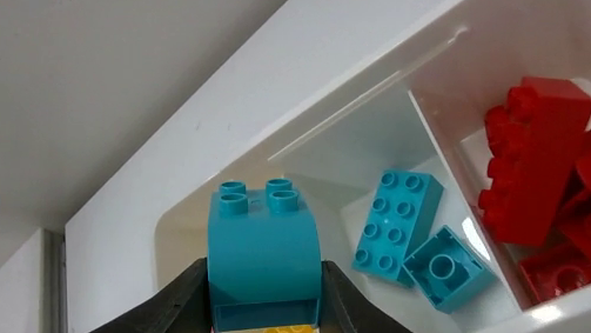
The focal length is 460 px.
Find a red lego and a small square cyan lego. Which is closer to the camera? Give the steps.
Red lego: pixel (536, 133), depth ≈ 17.3 cm
Small square cyan lego: pixel (447, 271), depth ≈ 23.8 cm
Depths: 17.3 < 23.8
Answer: red lego
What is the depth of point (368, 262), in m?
0.265
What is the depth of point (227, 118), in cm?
43.9
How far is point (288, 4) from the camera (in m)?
0.442
